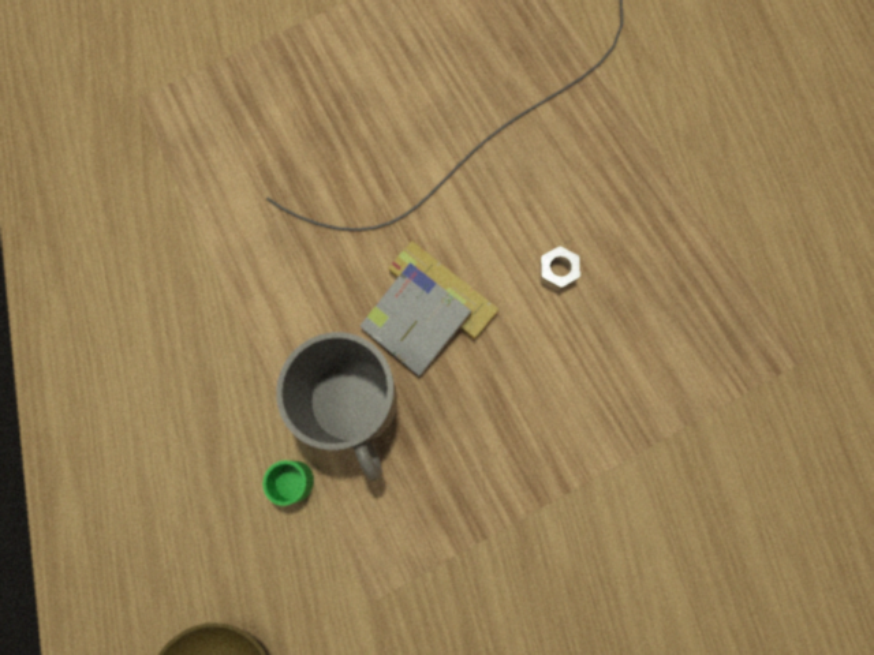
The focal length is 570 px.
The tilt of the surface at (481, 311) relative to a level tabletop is 0 degrees.
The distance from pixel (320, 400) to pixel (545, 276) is 22.5 centimeters.
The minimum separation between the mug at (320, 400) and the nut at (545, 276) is 15.8 centimeters.
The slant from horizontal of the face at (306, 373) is 86 degrees.
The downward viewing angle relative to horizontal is 77 degrees.
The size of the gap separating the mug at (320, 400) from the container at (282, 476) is 2.6 centimeters.
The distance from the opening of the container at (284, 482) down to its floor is 2.6 centimeters.
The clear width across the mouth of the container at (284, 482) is 3.0 centimeters.
